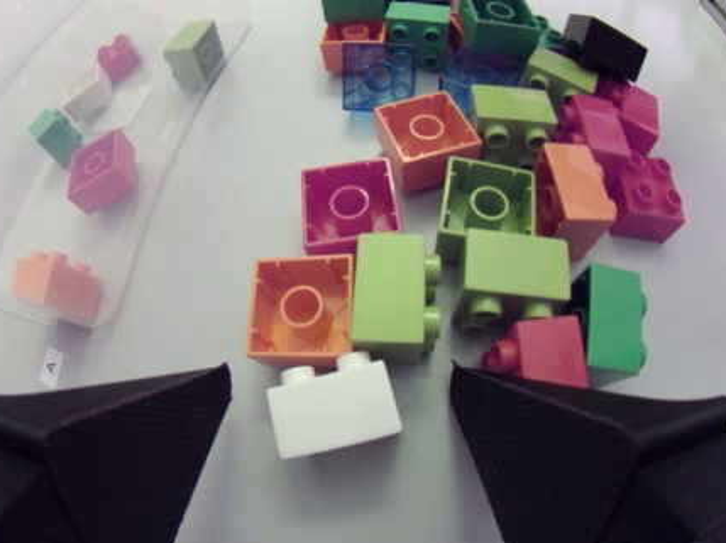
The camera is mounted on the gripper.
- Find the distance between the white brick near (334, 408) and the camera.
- Estimated at 92 millimeters.
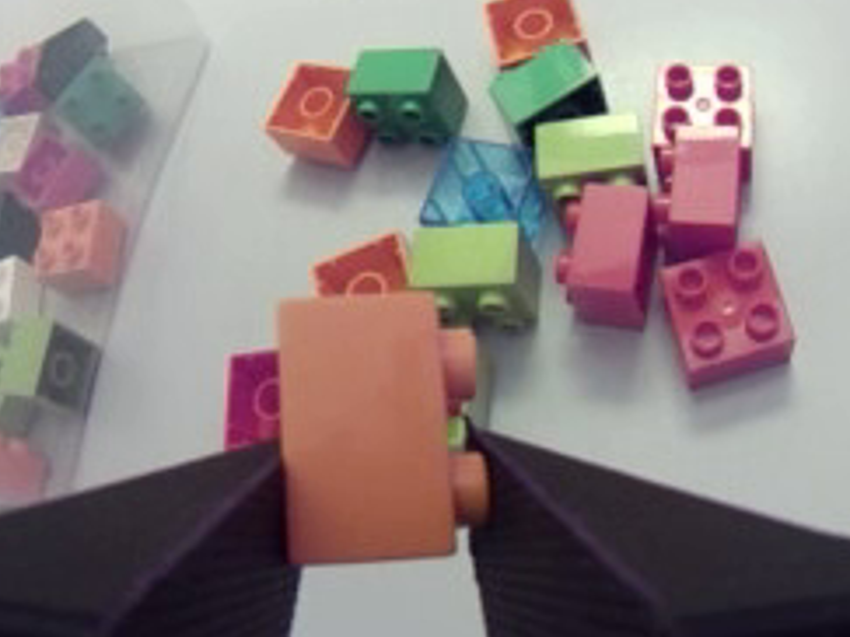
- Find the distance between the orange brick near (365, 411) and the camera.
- Estimated at 88 millimeters.
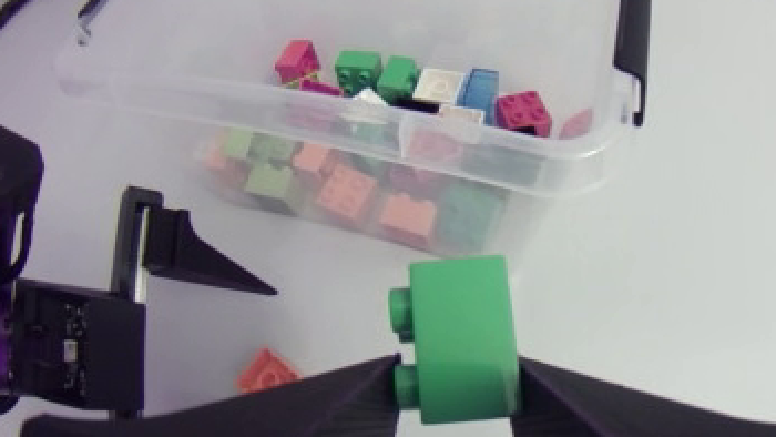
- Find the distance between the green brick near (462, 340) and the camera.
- Estimated at 100 millimeters.
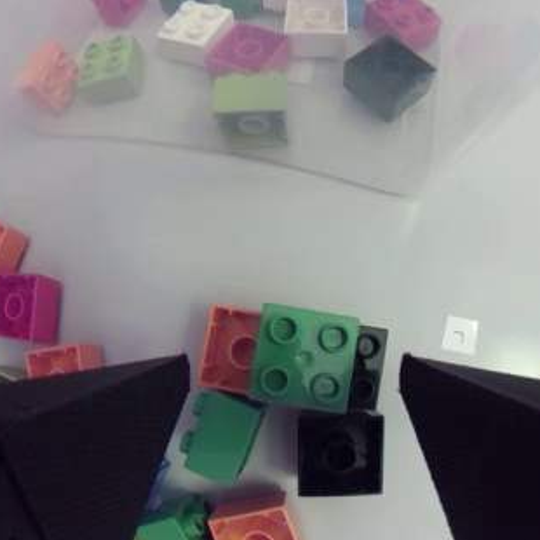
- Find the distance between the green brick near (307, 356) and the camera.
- Estimated at 122 millimeters.
